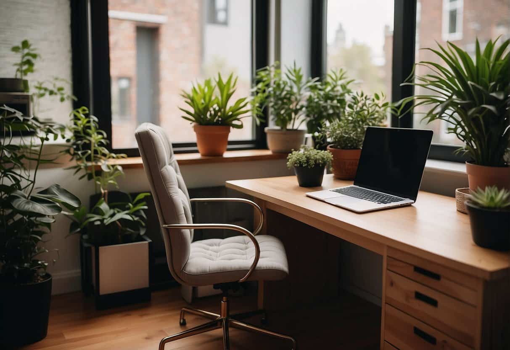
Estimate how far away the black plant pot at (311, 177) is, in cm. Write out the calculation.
Opposite edges: (294, 170), (325, 170)
Physical size ≈ 15.5 cm
Size in the image = 325 - 294 = 31 px
Focal length ≈ 460 px
Depth = focal length · physical size / size in the image = 460 · 15.5 / 31 = 230.0 cm
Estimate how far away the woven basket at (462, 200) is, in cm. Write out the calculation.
Opposite edges: (464, 187), (461, 212)
Physical size ≈ 9.9 cm
Size in the image = √((464 - 461)² + (212 - 187)²) = 25 px
Depth = focal length · physical size / size in the image = 460 · 9.9 / 25 = 182.2 cm
